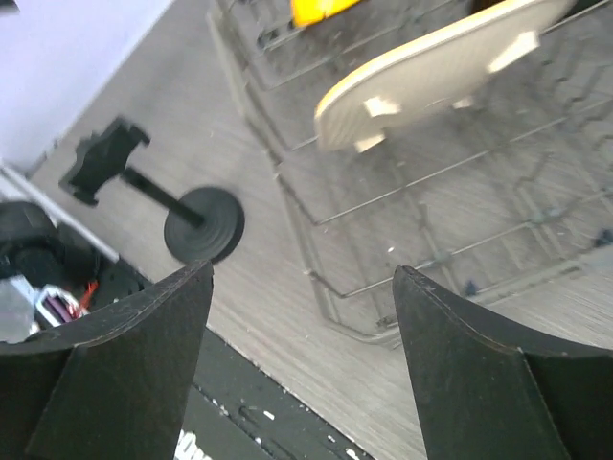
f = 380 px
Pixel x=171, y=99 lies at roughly 60.0 cm from the camera.
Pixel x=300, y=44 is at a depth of 55.6 cm.
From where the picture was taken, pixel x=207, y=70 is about 60.1 cm away.
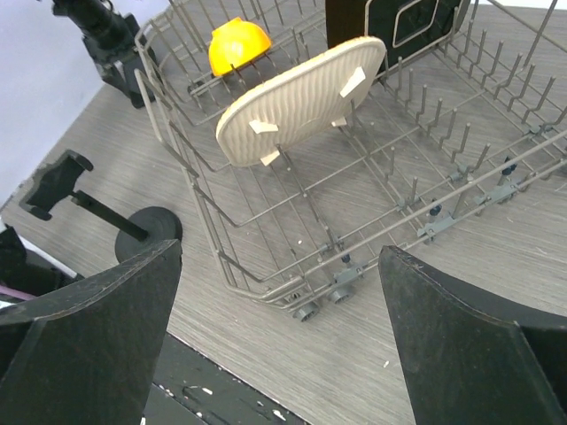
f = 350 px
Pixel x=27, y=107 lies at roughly 71.6 cm from the camera.
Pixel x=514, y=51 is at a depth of 52.1 cm.
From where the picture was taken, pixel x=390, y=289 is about 13.6 cm away.
